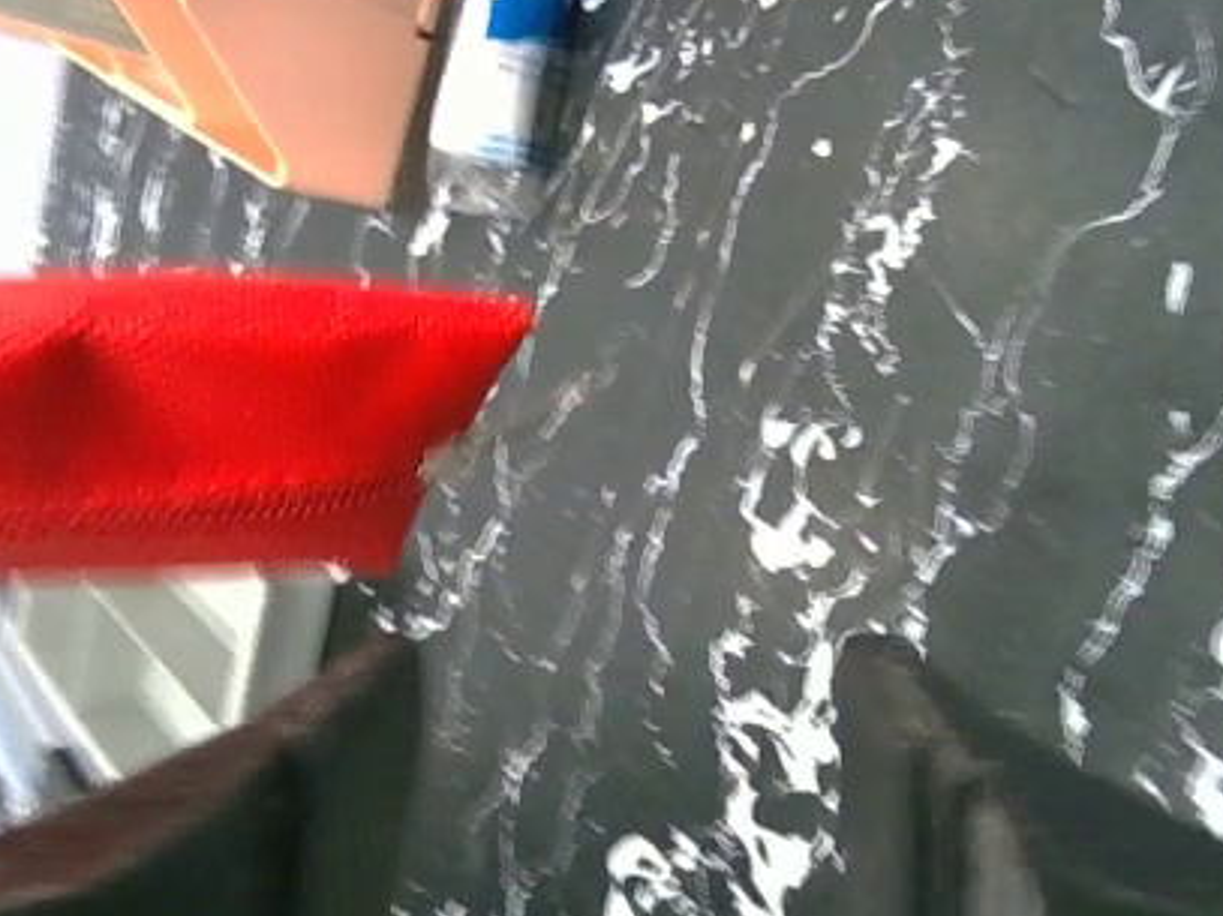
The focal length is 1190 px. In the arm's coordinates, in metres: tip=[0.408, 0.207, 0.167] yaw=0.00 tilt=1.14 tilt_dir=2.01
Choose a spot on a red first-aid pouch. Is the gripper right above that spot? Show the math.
Red first-aid pouch: pixel (172, 418)
Spot straight below the gripper: (1086, 637)
Offset right in the image ≈ -0.019 m
Offset up in the image ≈ 0.026 m
Image right, in the arm's axes = (cos(yaw), sin(yaw)) = (cos(0.00), sin(0.00)) = (1.000, 0.000)
Image up, in the arm's axes = (-sin(yaw), cos(yaw)) = (0.000, 1.000)
Move = offset right · image right + offset up · image up = -0.019 · (1.000, 0.000) + 0.026 · (0.000, 1.000) = (-0.019, 0.026) m
Goal = tip + move = (0.408, 0.207) + (-0.019, 0.026) = (0.389, 0.233) m
Length of the move = √((-0.019)² + 0.026²) = 0.032 m
Lined up (within 0.02 m)? 0.032 ≥ 0.02, so no
